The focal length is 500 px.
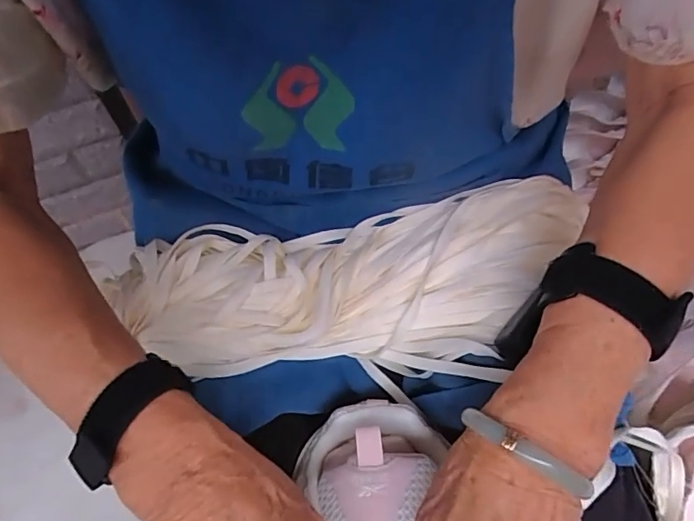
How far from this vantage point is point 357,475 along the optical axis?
0.974 ft

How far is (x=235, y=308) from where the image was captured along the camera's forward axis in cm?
33.3

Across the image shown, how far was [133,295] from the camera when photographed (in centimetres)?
34.1

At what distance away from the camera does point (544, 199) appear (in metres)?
0.38

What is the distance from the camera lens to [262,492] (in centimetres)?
23.1

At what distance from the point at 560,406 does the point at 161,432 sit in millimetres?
183

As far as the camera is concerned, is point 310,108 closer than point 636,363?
No

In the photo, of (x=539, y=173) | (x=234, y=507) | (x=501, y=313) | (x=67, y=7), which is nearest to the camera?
(x=234, y=507)

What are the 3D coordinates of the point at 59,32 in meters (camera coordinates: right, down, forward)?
(-0.148, -0.117, 0.259)

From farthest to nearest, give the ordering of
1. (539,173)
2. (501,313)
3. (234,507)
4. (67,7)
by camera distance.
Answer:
(539,173), (501,313), (67,7), (234,507)

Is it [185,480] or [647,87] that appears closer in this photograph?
[185,480]

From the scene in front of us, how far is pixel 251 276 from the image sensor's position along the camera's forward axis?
346mm

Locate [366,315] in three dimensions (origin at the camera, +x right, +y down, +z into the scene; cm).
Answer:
(1.4, 3.8, 35.4)

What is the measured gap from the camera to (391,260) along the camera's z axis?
0.37 meters

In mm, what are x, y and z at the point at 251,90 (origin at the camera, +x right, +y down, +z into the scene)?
(-52, -93, 277)

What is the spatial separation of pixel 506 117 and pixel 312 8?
0.14 m

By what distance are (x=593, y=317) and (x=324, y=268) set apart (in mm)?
179

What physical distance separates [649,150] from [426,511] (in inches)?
8.41

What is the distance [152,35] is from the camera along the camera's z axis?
24.7cm

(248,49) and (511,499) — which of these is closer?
(511,499)

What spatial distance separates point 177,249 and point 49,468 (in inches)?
22.89

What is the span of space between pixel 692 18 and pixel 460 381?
0.23 m

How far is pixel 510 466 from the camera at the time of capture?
0.23 m
